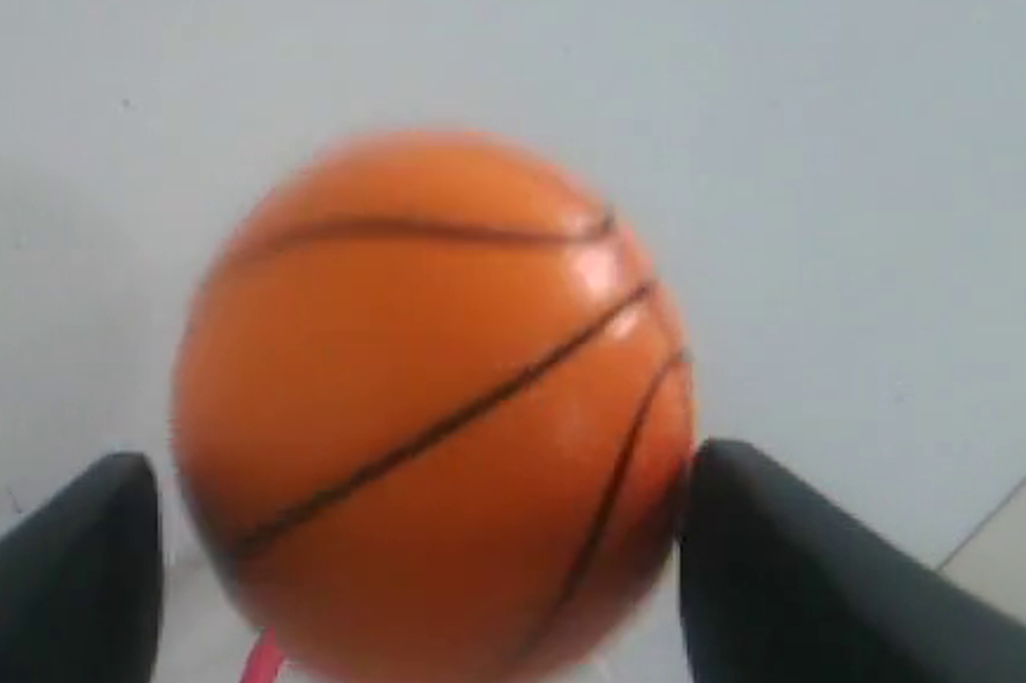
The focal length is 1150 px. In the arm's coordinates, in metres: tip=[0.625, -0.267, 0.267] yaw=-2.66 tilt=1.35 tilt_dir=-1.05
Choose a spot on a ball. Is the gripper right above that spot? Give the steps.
Ball: pixel (434, 408)
Spot straight below the gripper: (437, 581)
Error right in the picture ≈ 0.003 m
Error up in the picture ≈ 0.005 m
Picture right, in the arm's axes = (cos(yaw), sin(yaw)) = (cos(-2.66), sin(-2.66)) = (-0.886, -0.463)
Picture up, in the arm's axes = (-sin(yaw), cos(yaw)) = (0.463, -0.886)
Move = error right · picture right + error up · picture up = 0.003 · (-0.886, -0.463) + 0.005 · (0.463, -0.886) = (0.000, -0.006) m
Target = tip + move = (0.625, -0.267) + (0.000, -0.006) = (0.625, -0.273) m
Length of the move = √(0.000² + (-0.006)²) = 0.006 m
Lined up (within 0.02 m)? 0.006 < 0.02, so yes
